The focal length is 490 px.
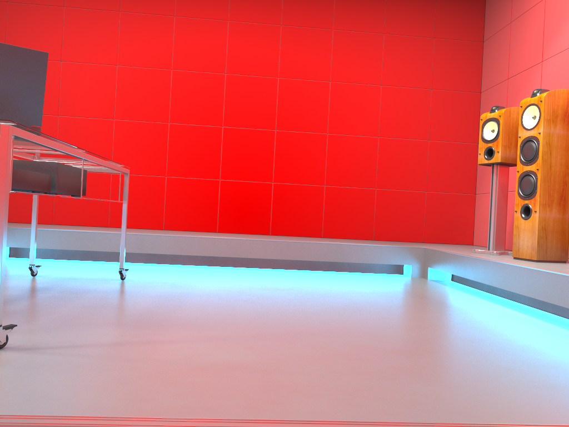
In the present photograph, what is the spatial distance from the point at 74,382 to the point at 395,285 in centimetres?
256

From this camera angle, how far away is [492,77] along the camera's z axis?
4.63m

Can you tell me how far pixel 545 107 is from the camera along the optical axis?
2.90 meters

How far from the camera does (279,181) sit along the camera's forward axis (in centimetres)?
468

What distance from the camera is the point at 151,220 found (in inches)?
181

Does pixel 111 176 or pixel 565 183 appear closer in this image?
pixel 565 183

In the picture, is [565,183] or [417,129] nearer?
[565,183]

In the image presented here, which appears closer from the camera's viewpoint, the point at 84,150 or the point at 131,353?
the point at 131,353

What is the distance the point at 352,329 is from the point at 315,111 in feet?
10.1

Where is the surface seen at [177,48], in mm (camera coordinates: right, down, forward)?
(-1000, -1545, 4607)

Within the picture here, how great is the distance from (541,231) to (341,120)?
2296 mm

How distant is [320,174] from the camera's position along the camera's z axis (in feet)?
15.5

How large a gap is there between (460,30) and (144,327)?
4.34 m

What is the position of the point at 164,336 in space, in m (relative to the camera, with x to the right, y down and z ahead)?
(-0.42, 0.43, 1.74)

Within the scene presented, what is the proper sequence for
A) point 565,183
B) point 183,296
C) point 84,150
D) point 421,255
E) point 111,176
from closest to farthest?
point 84,150
point 183,296
point 565,183
point 421,255
point 111,176

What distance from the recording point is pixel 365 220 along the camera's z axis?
4751 mm

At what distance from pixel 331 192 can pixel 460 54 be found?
187cm

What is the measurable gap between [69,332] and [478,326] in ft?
5.52

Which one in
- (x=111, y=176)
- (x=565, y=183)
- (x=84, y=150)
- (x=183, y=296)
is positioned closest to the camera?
(x=84, y=150)

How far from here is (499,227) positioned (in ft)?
11.5

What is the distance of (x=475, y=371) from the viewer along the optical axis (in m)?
1.52

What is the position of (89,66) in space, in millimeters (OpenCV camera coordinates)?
(-1794, -1354, 4540)

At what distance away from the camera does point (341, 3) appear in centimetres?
473
